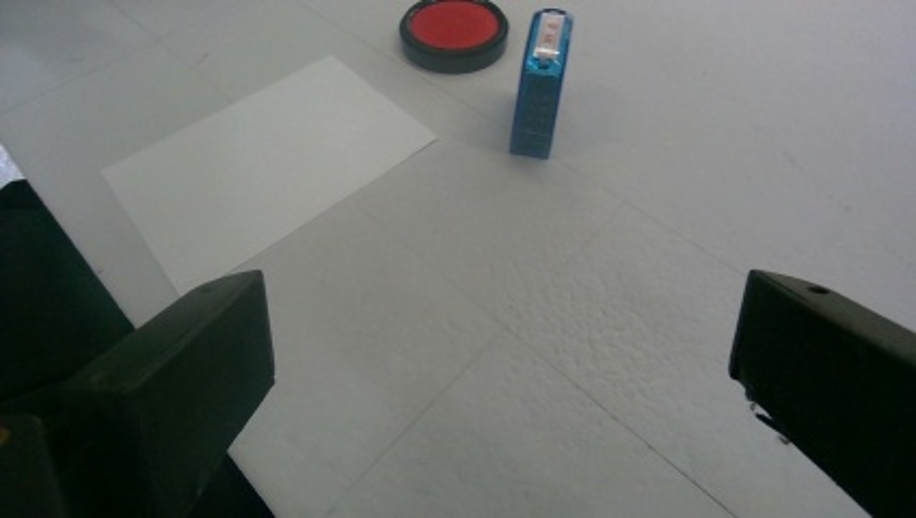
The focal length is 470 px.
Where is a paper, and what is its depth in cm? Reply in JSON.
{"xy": [240, 178], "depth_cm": 24.4}
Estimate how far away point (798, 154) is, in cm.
24.7
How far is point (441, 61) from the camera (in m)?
0.280
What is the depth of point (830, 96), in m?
0.271
